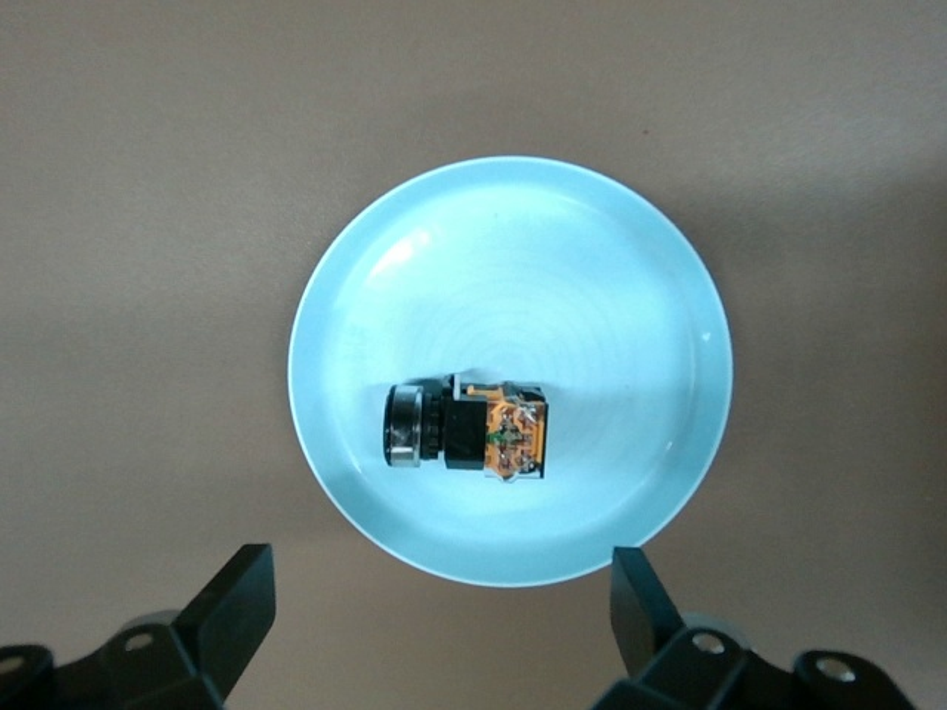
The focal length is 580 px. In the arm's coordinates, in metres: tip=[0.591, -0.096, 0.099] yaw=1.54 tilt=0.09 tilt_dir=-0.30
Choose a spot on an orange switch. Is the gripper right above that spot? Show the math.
Orange switch: at (471, 429)
Spot straight below the gripper: (458, 476)
Gap right in the picture ≈ 0.006 m
Gap up in the picture ≈ 0.023 m
Picture right, in the arm's axes = (cos(yaw), sin(yaw)) = (cos(1.54), sin(1.54)) = (0.031, 1.000)
Picture up, in the arm's axes = (-sin(yaw), cos(yaw)) = (-1.000, 0.031)
Move = gap right × picture right + gap up × picture up = 0.006 × (0.031, 1.000) + 0.023 × (-1.000, 0.031) = (-0.023, 0.007) m
Target = tip + move = (0.591, -0.096) + (-0.023, 0.007) = (0.568, -0.089) m
Length of the move = √((-0.023)² + 0.007²) = 0.024 m
Lined up (within 0.02 m)? 0.024 ≥ 0.02, so no
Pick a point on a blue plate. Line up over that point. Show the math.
Blue plate: at (357, 357)
Spot straight below the gripper: (458, 476)
Gap right in the picture ≈ -0.046 m
Gap up in the picture ≈ 0.049 m
Picture right, in the arm's axes = (cos(yaw), sin(yaw)) = (cos(1.54), sin(1.54)) = (0.031, 1.000)
Picture up, in the arm's axes = (-sin(yaw), cos(yaw)) = (-1.000, 0.031)
Move = gap right × picture right + gap up × picture up = -0.046 × (0.031, 1.000) + 0.049 × (-1.000, 0.031) = (-0.050, -0.044) m
Target = tip + move = (0.591, -0.096) + (-0.050, -0.044) = (0.541, -0.140) m
Length of the move = √((-0.050)² + (-0.044)²) = 0.067 m
Lined up before moving (within 0.02 m)? 0.067 ≥ 0.02, so no
